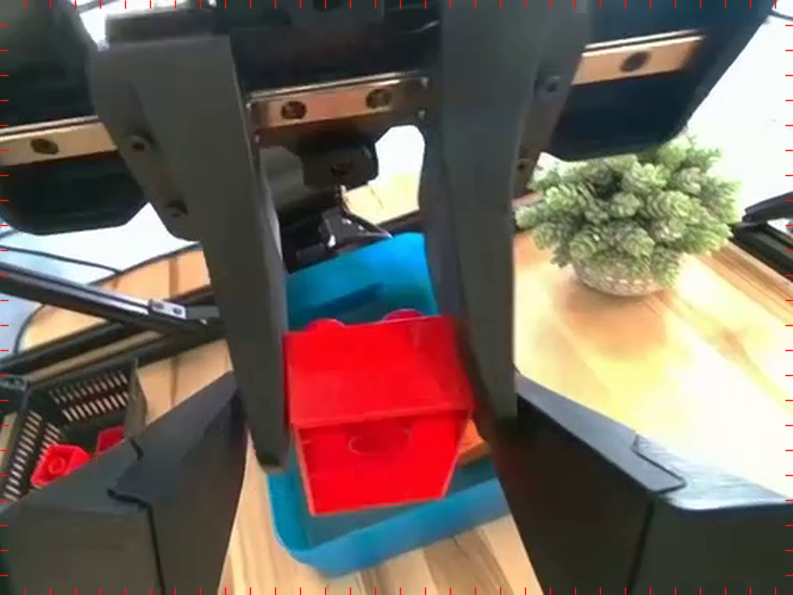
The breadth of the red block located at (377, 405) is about 3 centimetres.
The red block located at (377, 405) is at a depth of 10 centimetres.
